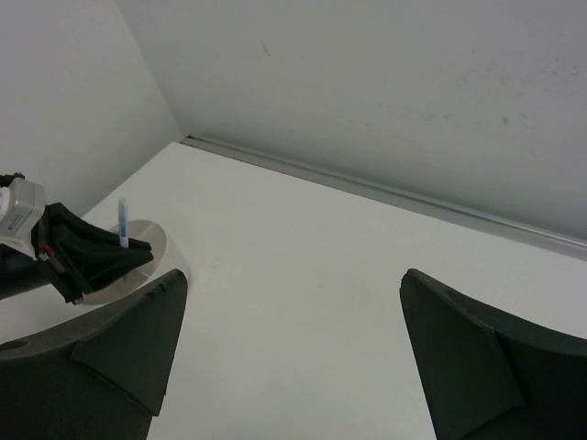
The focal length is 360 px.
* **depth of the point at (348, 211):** 24 inches
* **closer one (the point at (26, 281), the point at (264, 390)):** The point at (26, 281)
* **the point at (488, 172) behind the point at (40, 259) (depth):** 7 inches
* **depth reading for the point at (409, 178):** 25 inches
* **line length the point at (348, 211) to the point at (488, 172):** 9 inches
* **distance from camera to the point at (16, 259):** 14 inches
